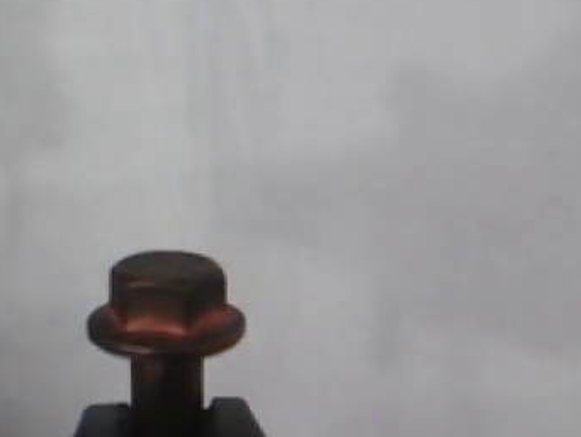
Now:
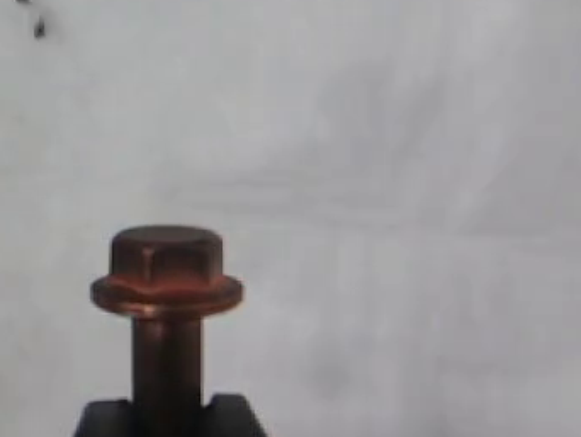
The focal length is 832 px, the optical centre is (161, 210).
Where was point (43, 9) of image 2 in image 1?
out of view
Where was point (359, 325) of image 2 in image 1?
[136, 11]
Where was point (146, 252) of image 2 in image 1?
moved
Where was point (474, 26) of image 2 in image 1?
out of view
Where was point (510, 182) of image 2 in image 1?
out of view
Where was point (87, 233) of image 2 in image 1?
out of view
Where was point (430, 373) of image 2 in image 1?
[196, 34]
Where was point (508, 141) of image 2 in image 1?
out of view
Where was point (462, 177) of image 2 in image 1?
out of view
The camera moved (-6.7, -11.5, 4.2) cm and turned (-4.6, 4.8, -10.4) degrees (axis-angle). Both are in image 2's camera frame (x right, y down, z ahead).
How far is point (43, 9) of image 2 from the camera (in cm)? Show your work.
In image 1: out of view, so can't triangulate
Estimated depth ≈ 22.4 cm
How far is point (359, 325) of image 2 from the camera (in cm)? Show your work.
In image 1: (136, 11)
Lens distortion: small
Corrected for the turn = (136, 11) rotated by (4.6, -4.8, 10.4) degrees = (108, -70)
Parallax in y = -70 - 325 = -395 px
Pixels from centre = -70 - 210 = -280 px
Depth = (focal length * move down - pixels from centre * move ahead) / parallax = (832 * (-11.5) - (-280) * 4.2) / (-395) = (-9568 - (-1176)) / (-395) = -8392 / (-395) = 21.2 cm
